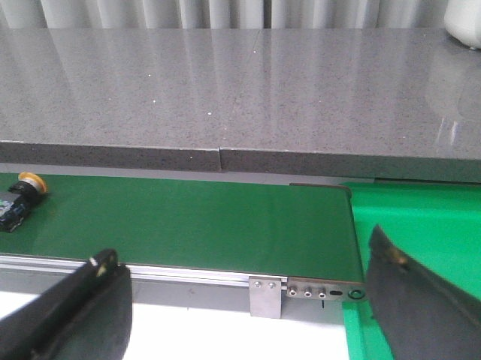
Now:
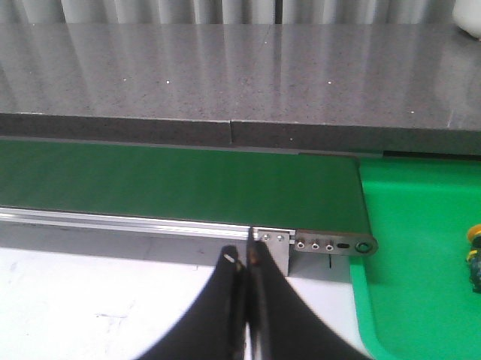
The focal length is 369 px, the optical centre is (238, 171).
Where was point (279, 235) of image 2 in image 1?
[271, 283]
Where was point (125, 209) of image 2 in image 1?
hidden
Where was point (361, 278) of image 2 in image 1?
[354, 322]
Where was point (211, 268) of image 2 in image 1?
[202, 310]
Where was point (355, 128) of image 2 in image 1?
[346, 156]
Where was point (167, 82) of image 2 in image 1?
[154, 101]
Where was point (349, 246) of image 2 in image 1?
[341, 293]
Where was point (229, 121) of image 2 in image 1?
[218, 149]
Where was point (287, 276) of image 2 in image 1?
[280, 318]
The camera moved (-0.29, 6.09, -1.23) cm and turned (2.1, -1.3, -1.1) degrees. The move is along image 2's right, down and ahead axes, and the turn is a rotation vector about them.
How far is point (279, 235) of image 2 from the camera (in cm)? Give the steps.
Match in image 1: (271, 283)
Lens distortion: small
With the camera's turn undone = (271, 283) rotated by (-2.1, 1.3, 1.1) degrees = (278, 299)
Shift in y = 299 - 235 = 64 px
Pixels from centre = 299 - 171 = 128 px
Depth = (focal length * move down - pixels from centre * move ahead) / shift = (369 * 6.09 - 128 * (-1.23)) / 64 = (2247.21 - (-157.44)) / 64 = 2404.65 / 64 = 37.6 cm
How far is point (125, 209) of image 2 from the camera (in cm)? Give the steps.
Match in image 1: hidden, so can't triangulate
Depth by eye ~ 41.8 cm
